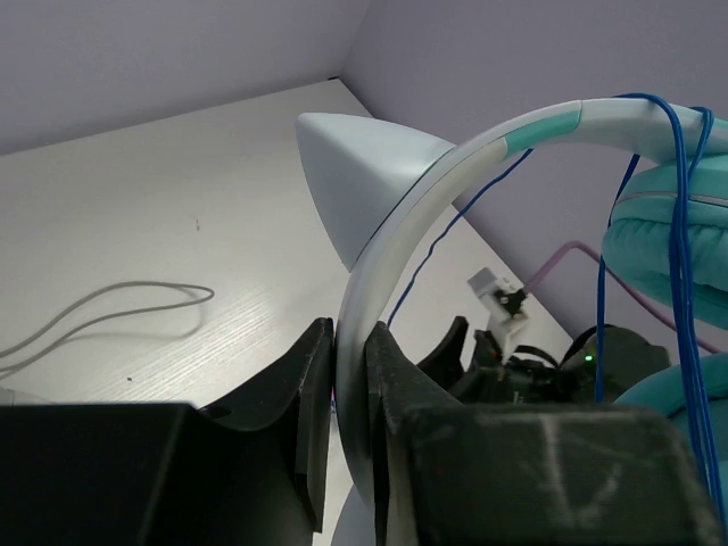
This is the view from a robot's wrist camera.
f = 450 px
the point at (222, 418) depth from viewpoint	6.8 cm
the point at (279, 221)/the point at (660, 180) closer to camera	The point at (660, 180)
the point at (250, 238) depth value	64.0 cm
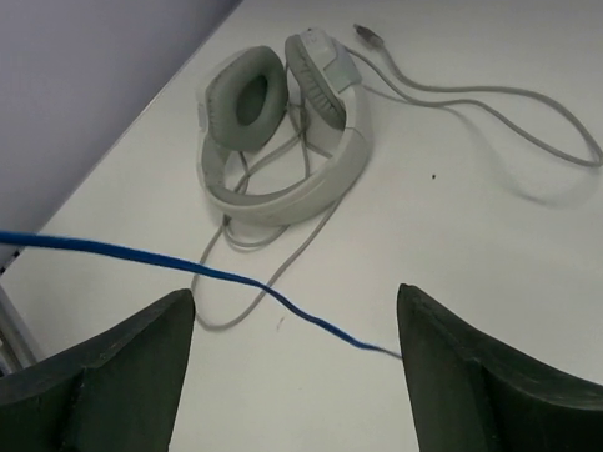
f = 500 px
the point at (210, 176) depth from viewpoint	52.2 cm
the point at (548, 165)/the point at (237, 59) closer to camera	The point at (548, 165)
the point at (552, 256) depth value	35.1 cm
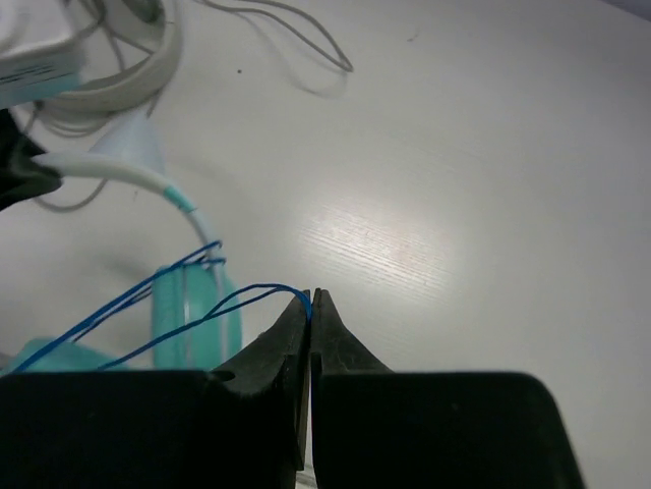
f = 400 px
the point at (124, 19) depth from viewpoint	46.2 cm
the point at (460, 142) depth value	48.8 cm
